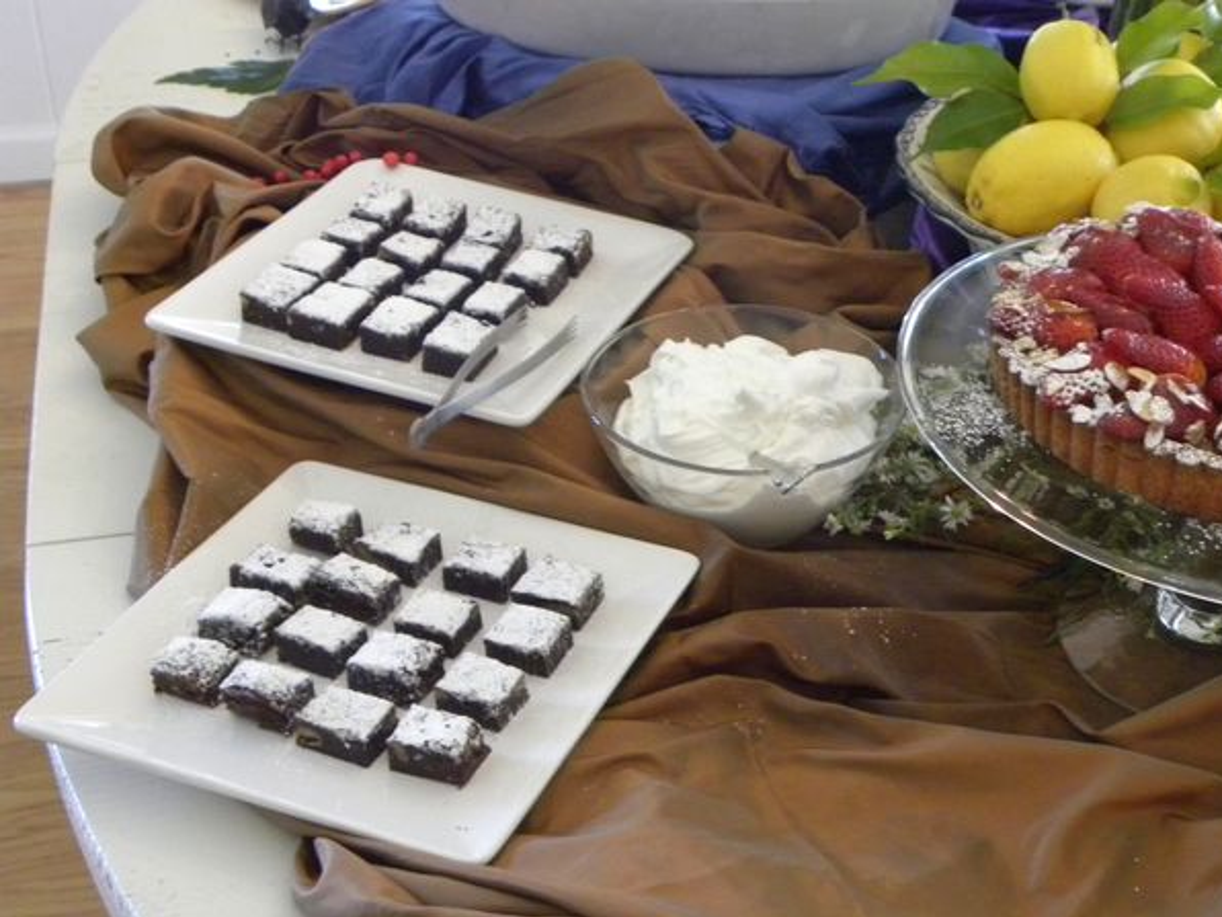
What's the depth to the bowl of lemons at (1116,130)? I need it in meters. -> The bowl of lemons at (1116,130) is at a depth of 1.36 meters.
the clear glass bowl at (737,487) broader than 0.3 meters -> no
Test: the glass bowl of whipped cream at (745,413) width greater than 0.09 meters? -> yes
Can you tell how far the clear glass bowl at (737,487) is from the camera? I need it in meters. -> From the lens, the clear glass bowl at (737,487) is about 1.21 meters away.
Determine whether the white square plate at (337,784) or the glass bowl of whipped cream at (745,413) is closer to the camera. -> Of the two, the white square plate at (337,784) and the glass bowl of whipped cream at (745,413), the one nearest the camera is the white square plate.
